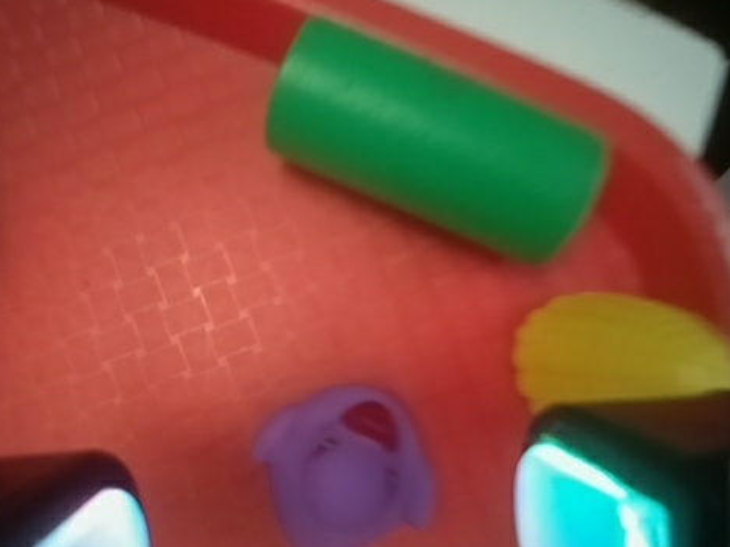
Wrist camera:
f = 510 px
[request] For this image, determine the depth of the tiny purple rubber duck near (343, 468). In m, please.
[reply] Roughly 0.088 m
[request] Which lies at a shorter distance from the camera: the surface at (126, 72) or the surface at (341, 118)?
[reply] The surface at (341, 118)
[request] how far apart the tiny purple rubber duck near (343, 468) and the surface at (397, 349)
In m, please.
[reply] Roughly 0.033 m
